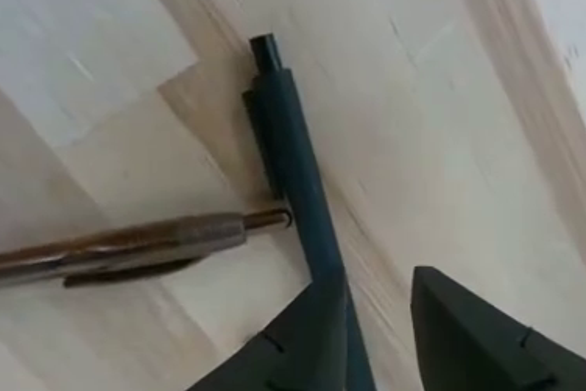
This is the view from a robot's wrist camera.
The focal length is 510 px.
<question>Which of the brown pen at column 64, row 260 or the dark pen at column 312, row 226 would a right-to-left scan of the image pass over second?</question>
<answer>the brown pen</answer>
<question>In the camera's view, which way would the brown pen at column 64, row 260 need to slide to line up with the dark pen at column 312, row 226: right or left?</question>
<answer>right</answer>
